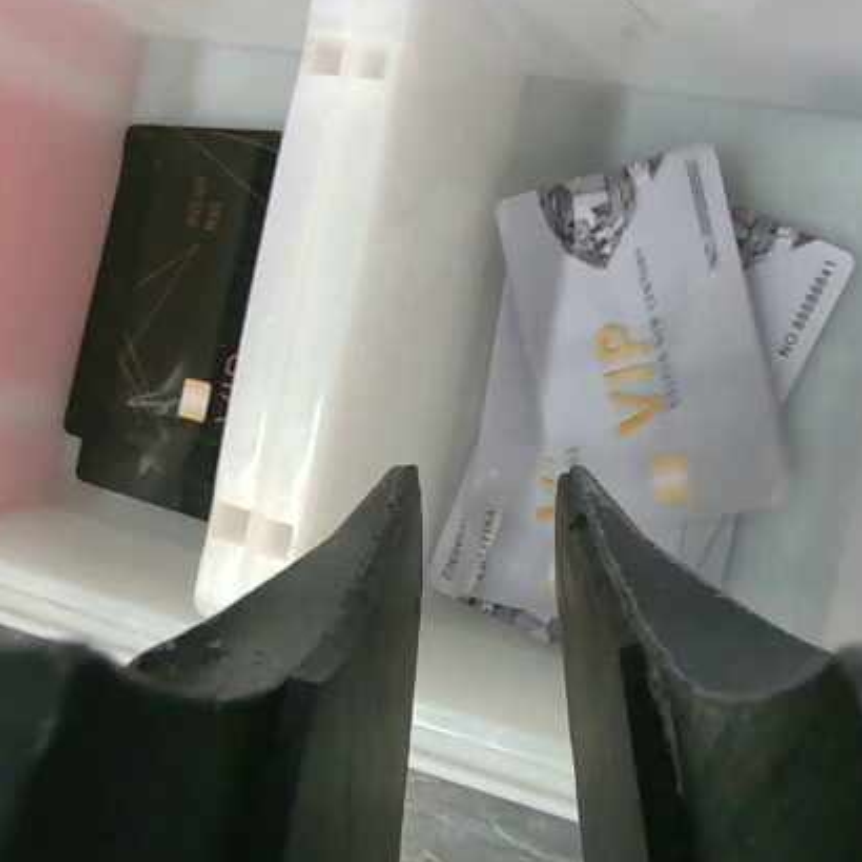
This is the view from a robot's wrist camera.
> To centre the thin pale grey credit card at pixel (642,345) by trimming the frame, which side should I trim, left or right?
left
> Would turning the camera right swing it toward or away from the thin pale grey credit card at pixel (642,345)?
toward
